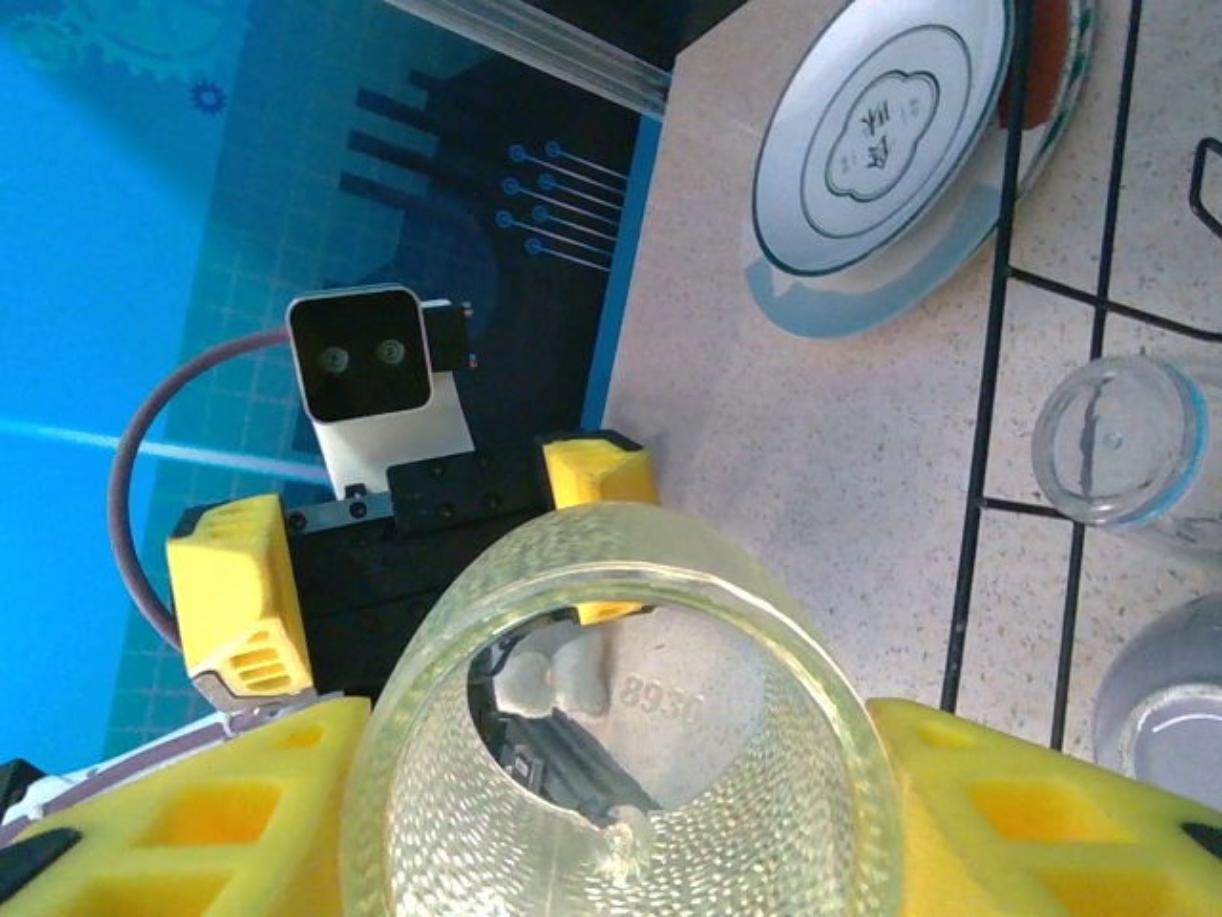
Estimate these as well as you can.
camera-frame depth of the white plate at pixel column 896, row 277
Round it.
Approximately 44 cm

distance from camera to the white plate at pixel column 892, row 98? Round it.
Approximately 46 cm

